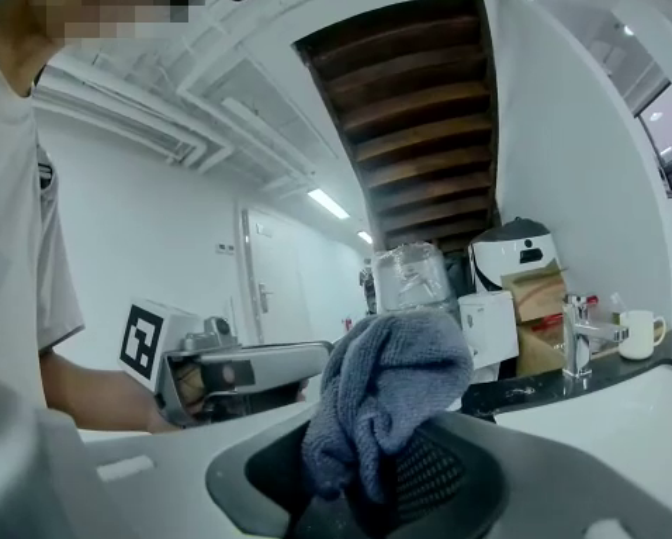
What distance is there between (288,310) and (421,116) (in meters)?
2.437

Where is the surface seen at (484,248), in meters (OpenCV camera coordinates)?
(0.949, -0.159, 1.182)

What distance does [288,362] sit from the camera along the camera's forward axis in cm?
14.8

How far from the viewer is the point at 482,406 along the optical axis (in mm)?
279

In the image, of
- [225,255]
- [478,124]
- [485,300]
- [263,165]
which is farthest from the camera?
[263,165]

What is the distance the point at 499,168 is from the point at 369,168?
1.262 metres

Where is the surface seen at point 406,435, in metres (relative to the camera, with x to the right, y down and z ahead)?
(0.024, 0.058, 0.059)

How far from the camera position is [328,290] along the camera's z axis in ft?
11.971

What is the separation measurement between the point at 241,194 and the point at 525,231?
8.762 feet

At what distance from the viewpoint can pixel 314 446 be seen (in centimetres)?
6.3

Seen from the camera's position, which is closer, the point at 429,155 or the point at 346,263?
the point at 429,155

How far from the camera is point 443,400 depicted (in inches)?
2.44

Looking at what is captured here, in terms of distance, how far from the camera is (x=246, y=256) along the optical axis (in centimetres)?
221.7

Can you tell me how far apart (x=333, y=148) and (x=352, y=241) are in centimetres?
306.6

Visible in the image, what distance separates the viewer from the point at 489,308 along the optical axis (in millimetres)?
823

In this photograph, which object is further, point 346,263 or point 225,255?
point 346,263

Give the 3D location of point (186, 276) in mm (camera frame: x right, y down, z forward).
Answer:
(-1245, 32, 1612)

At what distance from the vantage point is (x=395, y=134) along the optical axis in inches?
62.23

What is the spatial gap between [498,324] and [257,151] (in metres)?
2.457

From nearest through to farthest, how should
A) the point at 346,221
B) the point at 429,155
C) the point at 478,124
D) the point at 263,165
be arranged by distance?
the point at 478,124 → the point at 429,155 → the point at 263,165 → the point at 346,221

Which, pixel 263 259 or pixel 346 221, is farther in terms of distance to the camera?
pixel 346 221

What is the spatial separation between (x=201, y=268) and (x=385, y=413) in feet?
6.819

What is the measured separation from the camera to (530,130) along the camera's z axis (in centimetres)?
97.2
